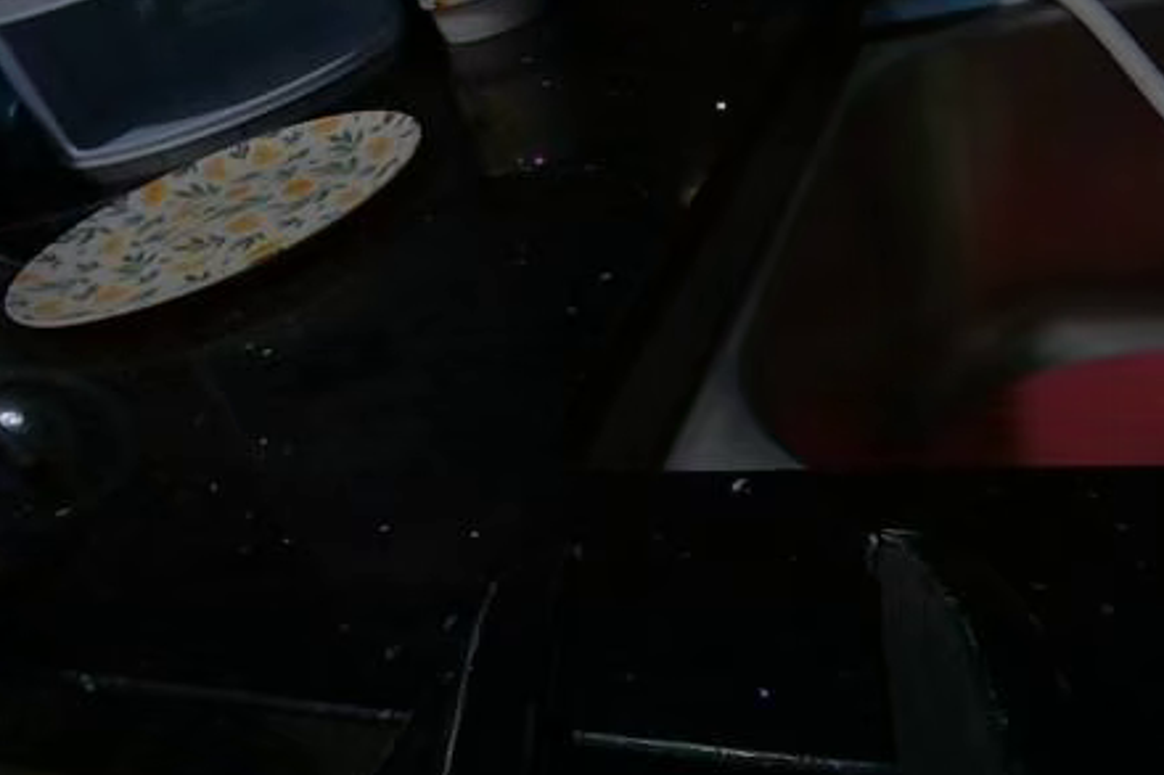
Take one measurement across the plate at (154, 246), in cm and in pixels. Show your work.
Physical span ≈ 19.7 cm
Endpoints: (11, 314), (415, 124)
Span in pixels = √((415 − 11)² + (314 − 124)²) = 446 px
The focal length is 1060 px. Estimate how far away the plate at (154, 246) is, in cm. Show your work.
Distance = focal length × physical span / span in pixels = 1060 × 19.7 / 446 = 46.8 cm
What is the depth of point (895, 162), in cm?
49.9
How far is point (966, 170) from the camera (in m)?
0.520
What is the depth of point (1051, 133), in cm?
51.6
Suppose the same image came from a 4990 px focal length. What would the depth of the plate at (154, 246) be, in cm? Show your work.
Distance = focal length × physical span / span in pixels = 4990 × 19.7 / 446 = 220.4 cm
